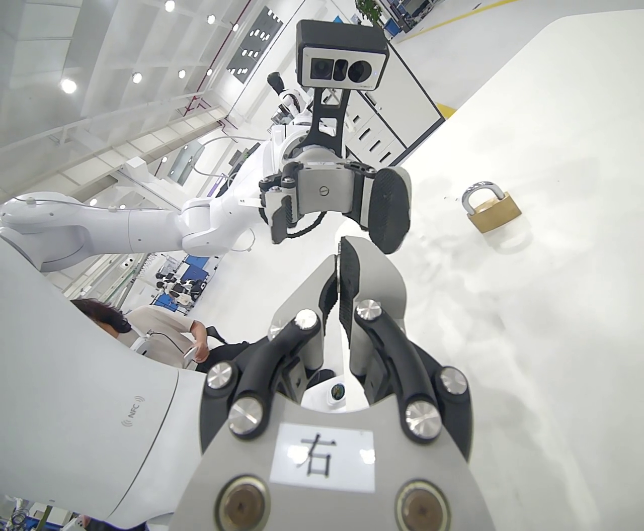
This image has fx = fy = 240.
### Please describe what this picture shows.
The picture shows a robotic gripper in the foreground facing another robotic arm fitted with a camera, beside a white surface holding a padlock, with a seated person and a bright industrial interior in the background.

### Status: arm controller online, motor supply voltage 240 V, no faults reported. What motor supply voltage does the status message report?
240 V.

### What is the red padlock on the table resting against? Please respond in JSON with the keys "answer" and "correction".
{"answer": "It is not resting against anything; it lies by itself on the white surface.", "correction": "The padlock is brass-coloured with a silver shackle, not red."}

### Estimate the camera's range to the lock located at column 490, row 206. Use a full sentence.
Along the camera's viewing axis, the lock located at column 490, row 206 is 9.8 in out.

